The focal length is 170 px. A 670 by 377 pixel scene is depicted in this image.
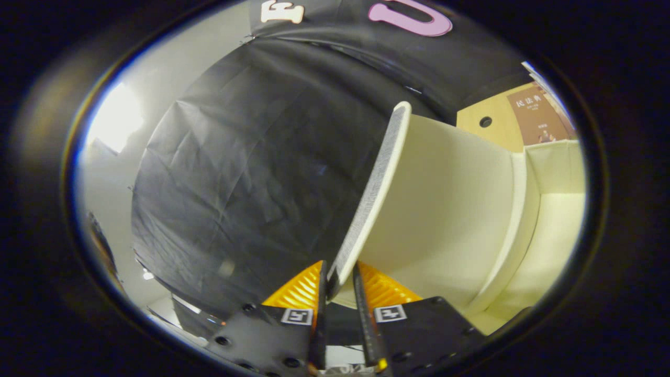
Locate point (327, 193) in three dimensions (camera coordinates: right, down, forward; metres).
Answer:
(-0.041, -0.005, 0.605)

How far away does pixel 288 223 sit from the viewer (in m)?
0.590

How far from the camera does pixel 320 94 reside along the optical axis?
588 mm

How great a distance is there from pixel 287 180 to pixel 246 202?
18.1 cm

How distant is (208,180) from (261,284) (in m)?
0.540

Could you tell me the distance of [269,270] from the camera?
0.585 meters

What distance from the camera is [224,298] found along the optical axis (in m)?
0.559

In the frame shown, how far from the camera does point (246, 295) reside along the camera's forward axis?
22.56 inches

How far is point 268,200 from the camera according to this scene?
57.9 centimetres

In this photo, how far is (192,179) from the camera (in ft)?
1.749

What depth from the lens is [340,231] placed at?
2.011 ft

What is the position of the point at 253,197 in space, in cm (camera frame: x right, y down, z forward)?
(-31.3, 0.8, 57.1)

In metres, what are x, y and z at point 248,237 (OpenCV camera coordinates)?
(-0.344, 0.184, 0.572)

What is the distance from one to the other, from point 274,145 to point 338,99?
1.106 feet

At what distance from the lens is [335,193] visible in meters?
0.608

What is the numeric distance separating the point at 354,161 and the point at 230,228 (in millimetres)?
563

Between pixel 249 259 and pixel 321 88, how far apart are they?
0.860 meters

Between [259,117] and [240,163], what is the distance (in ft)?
0.731
